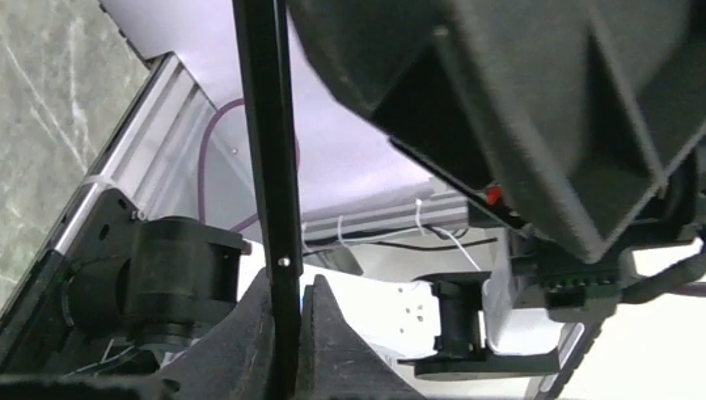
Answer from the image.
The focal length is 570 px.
Of the surface at (287, 290) and the surface at (189, 374), the shallower in depth is the surface at (189, 374).
The camera sees the black shaft at (266, 95) at a depth of 0.084 m.
Along the optical axis, the surface at (140, 45) is offset behind the surface at (549, 122) by 0.507 m.
Seen from the camera, the surface at (74, 129) lies at a depth of 0.472 m.
Measured point to point, the surface at (262, 63) and the black shaft at (266, 95) are 0.005 m apart.
